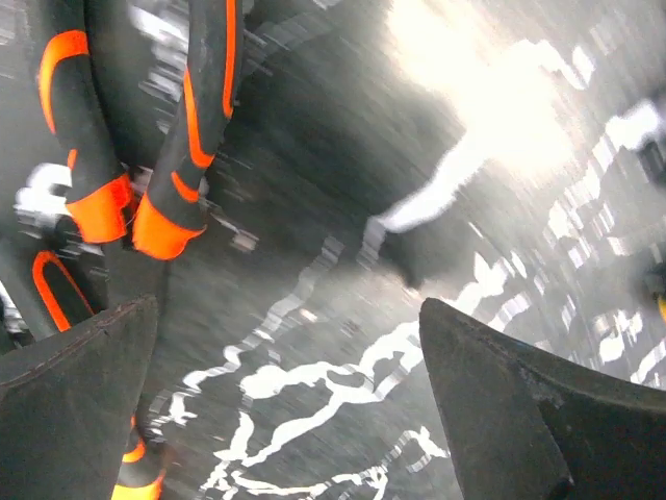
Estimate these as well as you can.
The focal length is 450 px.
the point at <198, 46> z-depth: 112 millimetres
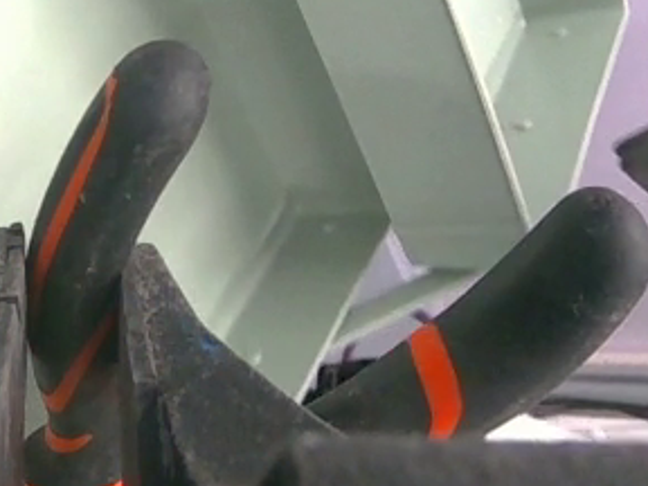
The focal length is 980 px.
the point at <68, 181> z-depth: 129 millimetres
